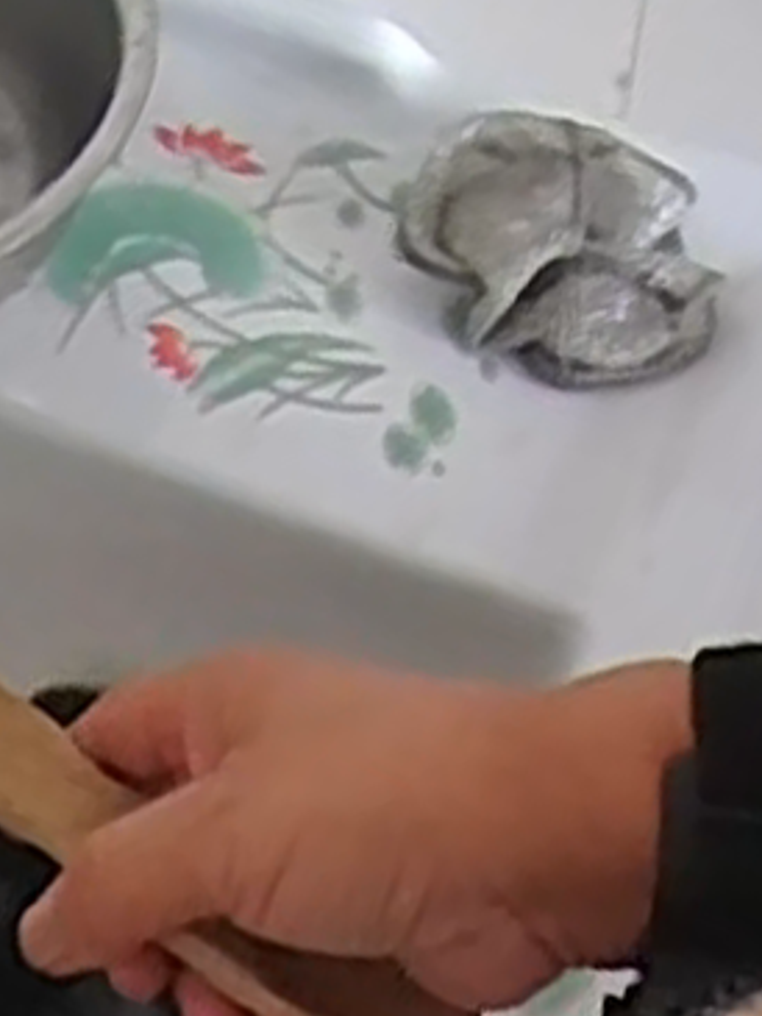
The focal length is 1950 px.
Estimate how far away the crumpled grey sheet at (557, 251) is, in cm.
60.2
